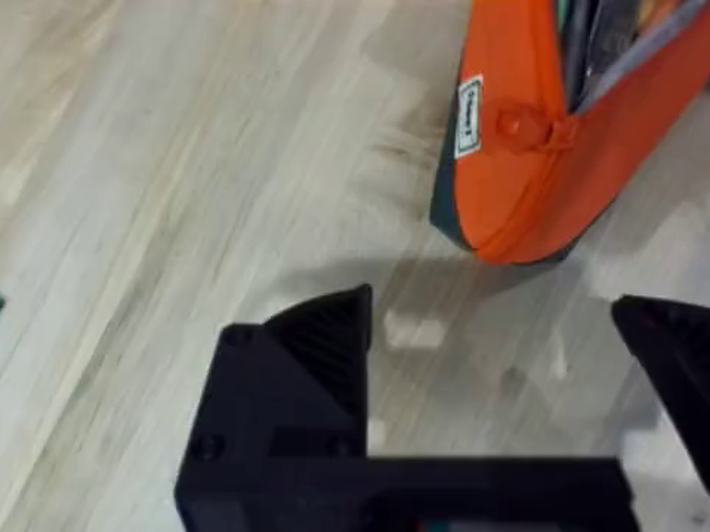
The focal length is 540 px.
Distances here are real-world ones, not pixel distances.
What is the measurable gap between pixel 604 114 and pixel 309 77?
0.568 ft

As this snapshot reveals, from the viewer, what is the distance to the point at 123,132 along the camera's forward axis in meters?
0.336

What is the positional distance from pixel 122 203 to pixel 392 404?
20.1 centimetres

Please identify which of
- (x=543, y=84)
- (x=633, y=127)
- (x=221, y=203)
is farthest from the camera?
(x=221, y=203)

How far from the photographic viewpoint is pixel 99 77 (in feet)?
1.121

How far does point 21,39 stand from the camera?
352 millimetres

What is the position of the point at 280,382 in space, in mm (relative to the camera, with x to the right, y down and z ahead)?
(-19, 30, 141)

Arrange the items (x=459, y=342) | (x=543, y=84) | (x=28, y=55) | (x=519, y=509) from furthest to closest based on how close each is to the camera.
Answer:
(x=28, y=55), (x=459, y=342), (x=543, y=84), (x=519, y=509)

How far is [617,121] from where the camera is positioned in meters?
0.224

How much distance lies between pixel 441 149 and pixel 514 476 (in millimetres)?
229

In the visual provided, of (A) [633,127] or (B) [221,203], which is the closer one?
(A) [633,127]

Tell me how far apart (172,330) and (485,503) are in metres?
0.255

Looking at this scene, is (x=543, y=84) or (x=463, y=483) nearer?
(x=463, y=483)

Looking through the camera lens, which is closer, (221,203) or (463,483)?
(463,483)

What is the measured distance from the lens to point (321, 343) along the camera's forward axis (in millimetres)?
163

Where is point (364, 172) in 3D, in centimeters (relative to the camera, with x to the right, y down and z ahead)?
(0.6, -5.4, 31.1)

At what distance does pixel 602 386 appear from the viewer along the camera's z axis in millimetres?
282

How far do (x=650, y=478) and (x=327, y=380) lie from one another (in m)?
0.221

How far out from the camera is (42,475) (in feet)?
1.061

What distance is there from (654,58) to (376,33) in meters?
0.159

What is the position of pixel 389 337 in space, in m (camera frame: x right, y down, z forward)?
(0.020, 0.040, 0.301)

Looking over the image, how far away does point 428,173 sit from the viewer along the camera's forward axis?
306 mm

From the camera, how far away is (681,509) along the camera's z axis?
0.889 ft
